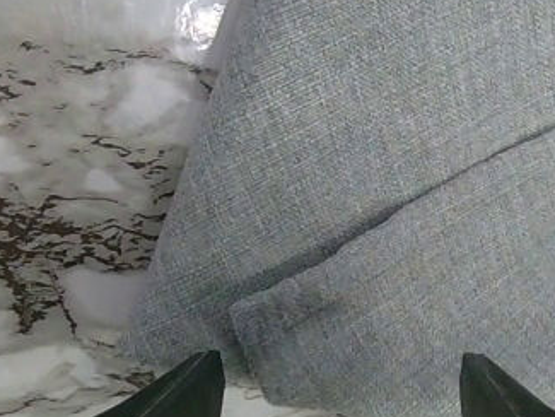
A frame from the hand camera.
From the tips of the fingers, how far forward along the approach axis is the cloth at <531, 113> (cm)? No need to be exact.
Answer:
Approximately 8 centimeters.
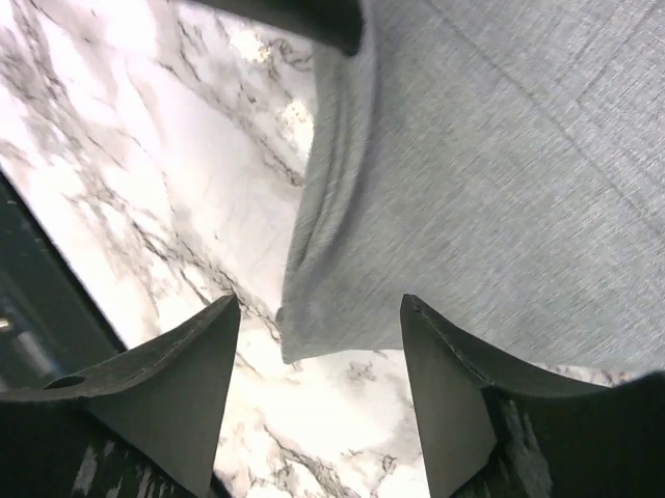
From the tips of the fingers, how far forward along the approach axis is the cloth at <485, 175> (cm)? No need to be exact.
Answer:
Approximately 6 centimeters.
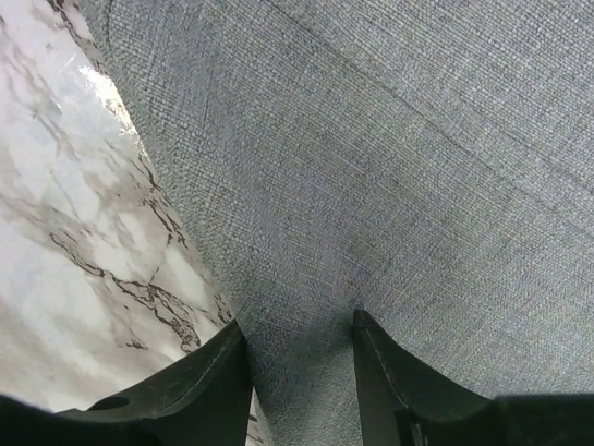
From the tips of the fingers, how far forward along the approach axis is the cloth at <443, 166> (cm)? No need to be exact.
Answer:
Approximately 2 centimeters.
